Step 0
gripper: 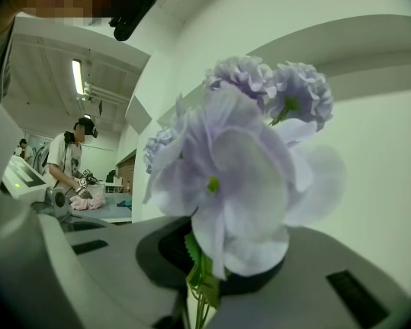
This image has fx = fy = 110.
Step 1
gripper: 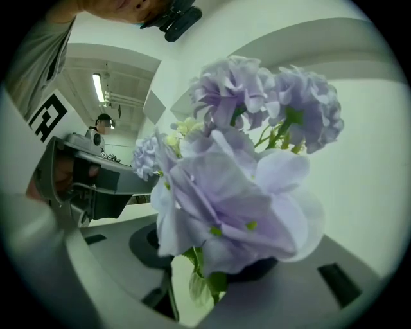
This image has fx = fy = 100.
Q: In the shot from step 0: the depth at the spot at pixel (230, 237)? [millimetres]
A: 67 mm
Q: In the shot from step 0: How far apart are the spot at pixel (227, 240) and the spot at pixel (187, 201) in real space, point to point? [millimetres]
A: 38 mm
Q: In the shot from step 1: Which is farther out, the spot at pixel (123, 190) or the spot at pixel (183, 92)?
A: the spot at pixel (183, 92)
